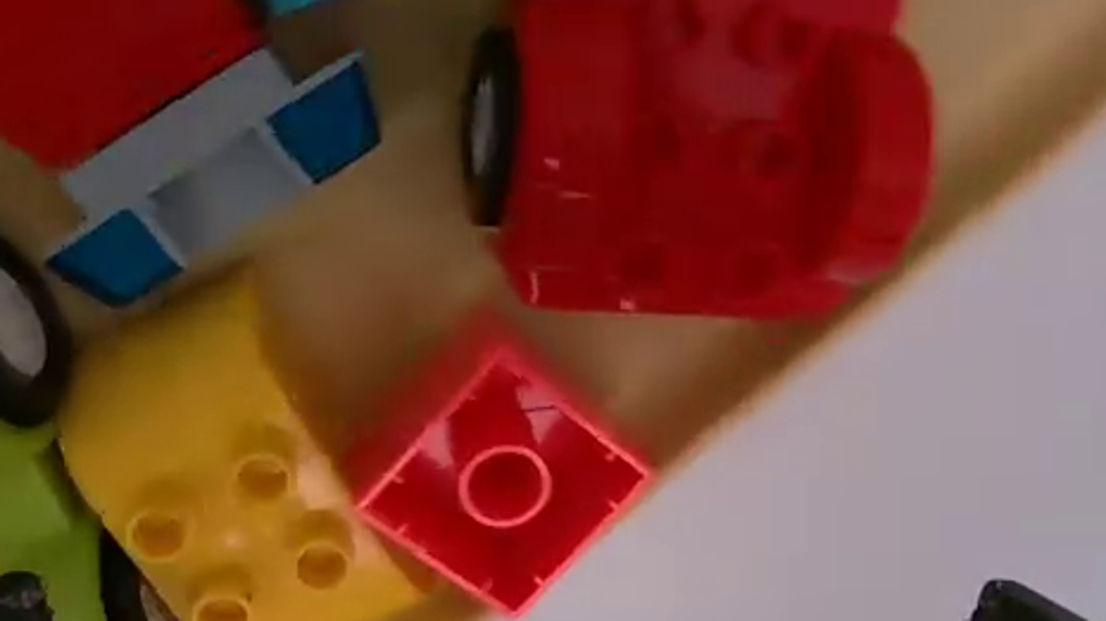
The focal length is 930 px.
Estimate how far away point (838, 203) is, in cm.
12.2
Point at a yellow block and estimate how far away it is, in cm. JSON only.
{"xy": [189, 450], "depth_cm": 13.2}
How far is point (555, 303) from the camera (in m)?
0.131
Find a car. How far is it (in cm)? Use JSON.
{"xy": [698, 120], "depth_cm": 12.4}
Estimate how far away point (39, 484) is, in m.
0.126
